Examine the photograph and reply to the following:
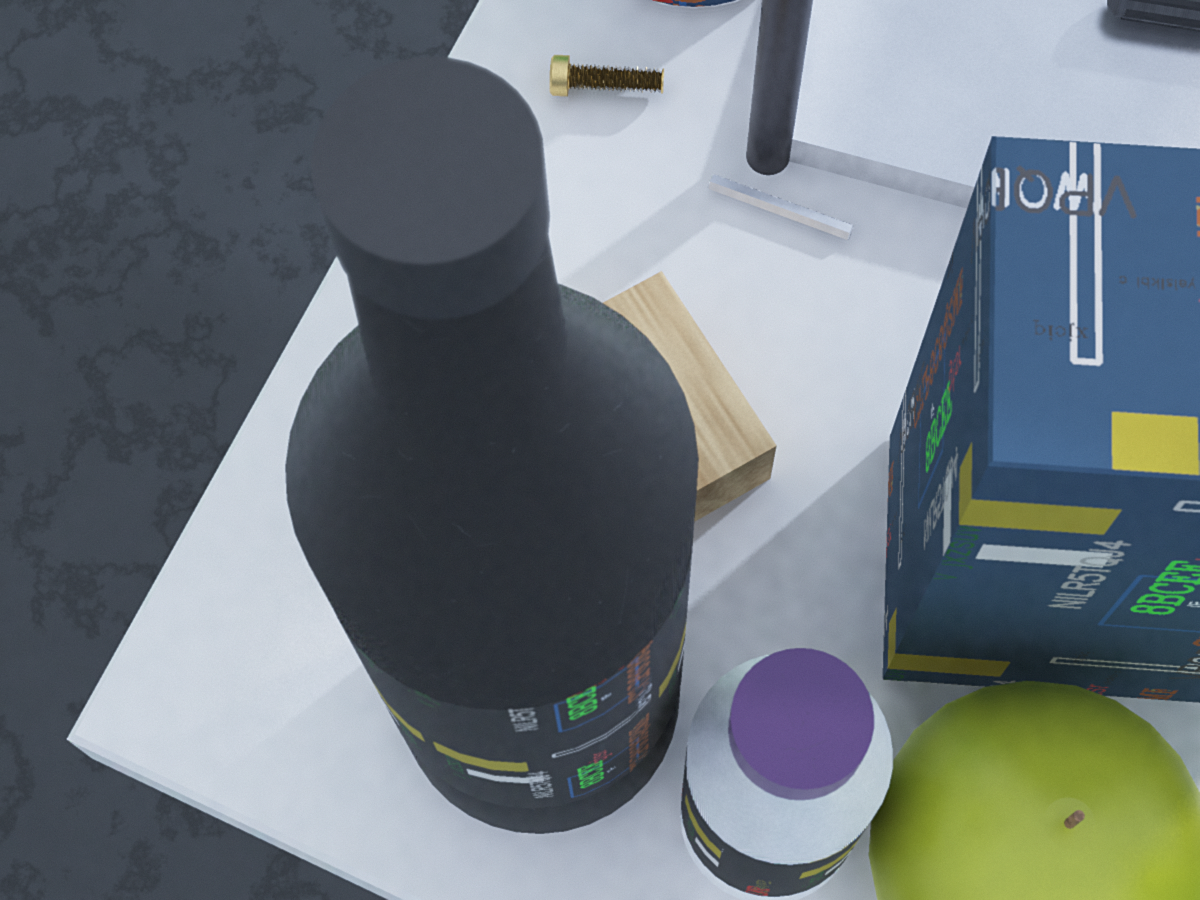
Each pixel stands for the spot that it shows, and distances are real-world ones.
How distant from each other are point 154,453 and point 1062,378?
0.976 m

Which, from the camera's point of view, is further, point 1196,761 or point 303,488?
point 1196,761

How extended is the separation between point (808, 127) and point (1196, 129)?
0.373ft

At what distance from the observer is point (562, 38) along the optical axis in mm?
604

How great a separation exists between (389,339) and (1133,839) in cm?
24.9

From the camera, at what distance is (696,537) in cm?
54.7

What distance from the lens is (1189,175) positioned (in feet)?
1.278

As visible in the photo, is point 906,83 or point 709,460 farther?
point 906,83

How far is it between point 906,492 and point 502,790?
0.428 feet

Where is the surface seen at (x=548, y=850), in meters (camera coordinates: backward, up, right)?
(-0.518, -0.106, -0.014)

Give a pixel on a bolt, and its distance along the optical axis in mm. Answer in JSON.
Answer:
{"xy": [600, 77], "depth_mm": 590}

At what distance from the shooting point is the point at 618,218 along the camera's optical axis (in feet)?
1.911

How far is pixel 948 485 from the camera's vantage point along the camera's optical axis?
0.424 metres

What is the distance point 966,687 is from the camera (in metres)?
0.531

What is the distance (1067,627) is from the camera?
0.469 meters

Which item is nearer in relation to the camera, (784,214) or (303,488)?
(303,488)

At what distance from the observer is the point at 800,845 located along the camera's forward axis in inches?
16.96

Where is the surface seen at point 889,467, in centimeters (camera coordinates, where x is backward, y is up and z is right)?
(-55.0, -0.5, 8.2)
